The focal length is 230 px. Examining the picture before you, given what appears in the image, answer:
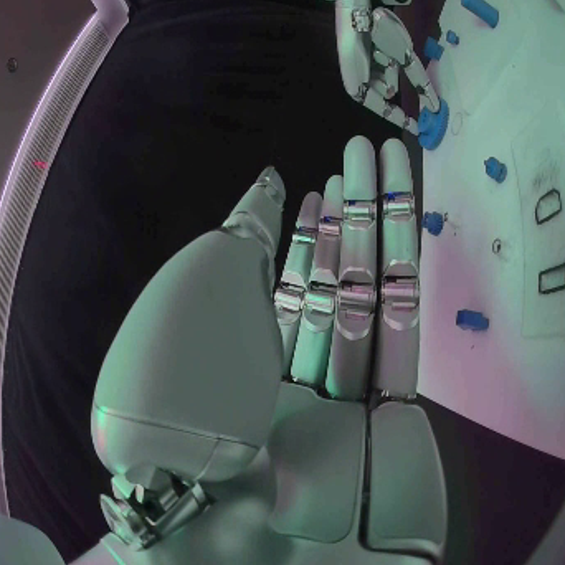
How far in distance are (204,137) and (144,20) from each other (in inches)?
42.35

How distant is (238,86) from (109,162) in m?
0.618

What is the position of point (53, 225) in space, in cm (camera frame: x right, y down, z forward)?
(-114.9, -19.9, 73.4)

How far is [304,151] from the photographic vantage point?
0.629m

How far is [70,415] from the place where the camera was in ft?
2.005

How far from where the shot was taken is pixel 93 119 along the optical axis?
2.553 feet

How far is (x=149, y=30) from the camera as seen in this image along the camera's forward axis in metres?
0.794

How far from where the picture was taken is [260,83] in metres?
0.662

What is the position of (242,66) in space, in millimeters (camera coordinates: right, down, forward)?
(-132, -647, 676)

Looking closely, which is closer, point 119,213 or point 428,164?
point 428,164

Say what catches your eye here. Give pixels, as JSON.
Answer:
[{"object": "gear", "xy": [433, 124]}]

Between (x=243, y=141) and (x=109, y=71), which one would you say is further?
(x=109, y=71)

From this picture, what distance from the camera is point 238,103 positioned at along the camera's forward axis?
0.665m

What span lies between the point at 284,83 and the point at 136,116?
65.7 centimetres

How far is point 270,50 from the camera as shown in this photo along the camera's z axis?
66.9 centimetres

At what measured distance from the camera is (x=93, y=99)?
80.4 centimetres

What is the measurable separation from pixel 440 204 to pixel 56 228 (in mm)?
1390

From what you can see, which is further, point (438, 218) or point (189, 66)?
point (189, 66)
